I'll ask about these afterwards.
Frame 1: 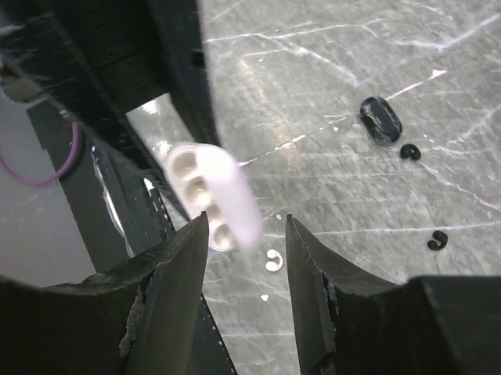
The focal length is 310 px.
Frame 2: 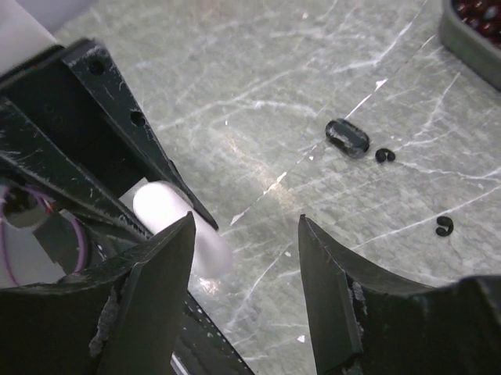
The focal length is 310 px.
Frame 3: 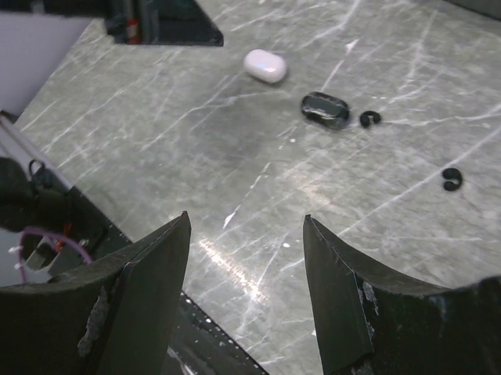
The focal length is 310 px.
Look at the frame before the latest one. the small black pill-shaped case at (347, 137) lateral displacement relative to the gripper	Right 13 centimeters.
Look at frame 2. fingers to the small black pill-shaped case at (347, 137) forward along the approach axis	25 centimeters.
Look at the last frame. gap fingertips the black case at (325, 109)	29 centimeters.
